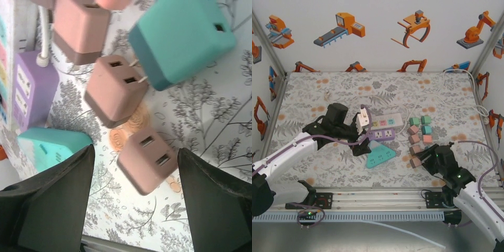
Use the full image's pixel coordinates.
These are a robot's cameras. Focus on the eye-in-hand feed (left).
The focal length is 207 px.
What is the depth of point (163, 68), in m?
0.112
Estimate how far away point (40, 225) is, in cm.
6.9
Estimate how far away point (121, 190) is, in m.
0.249
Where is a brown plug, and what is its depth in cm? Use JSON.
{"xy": [147, 167], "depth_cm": 14.6}
